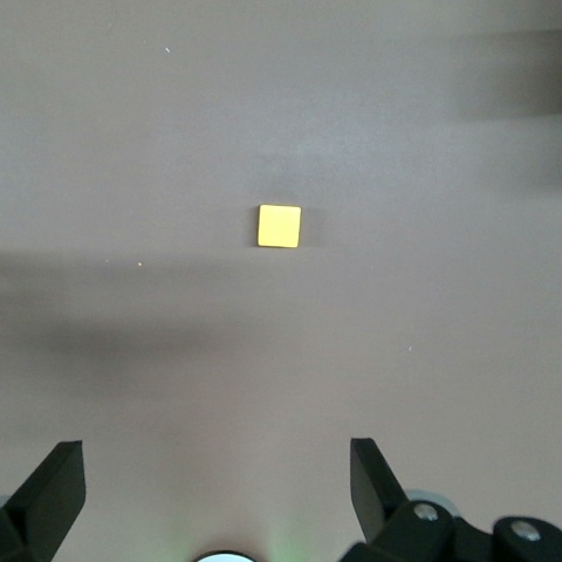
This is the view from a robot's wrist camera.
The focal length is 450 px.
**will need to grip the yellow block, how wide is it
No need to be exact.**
5 cm

